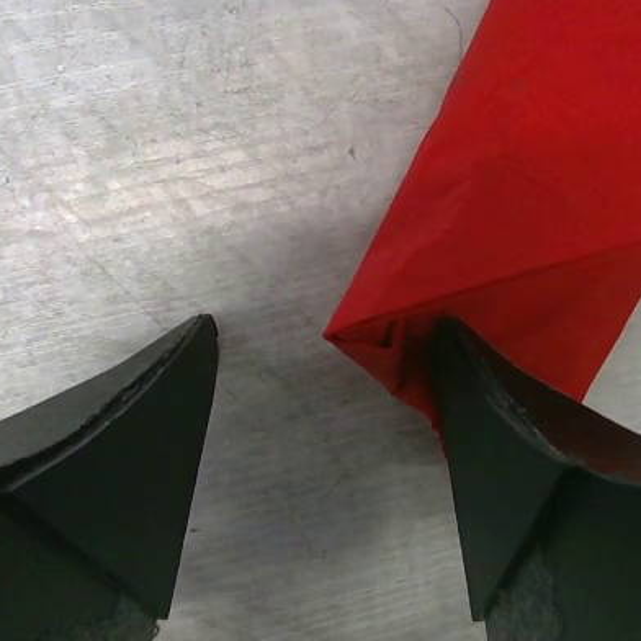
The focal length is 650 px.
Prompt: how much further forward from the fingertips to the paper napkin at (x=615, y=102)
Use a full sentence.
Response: For the fingertips to be even with the paper napkin, the arm must advance 18mm.

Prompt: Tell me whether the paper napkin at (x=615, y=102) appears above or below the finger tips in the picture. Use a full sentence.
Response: In the picture, the paper napkin at (x=615, y=102) is above the finger tips.

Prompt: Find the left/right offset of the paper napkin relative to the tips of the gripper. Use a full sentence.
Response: The left-right offset of the paper napkin with respect to the end effector is 55mm to the right.

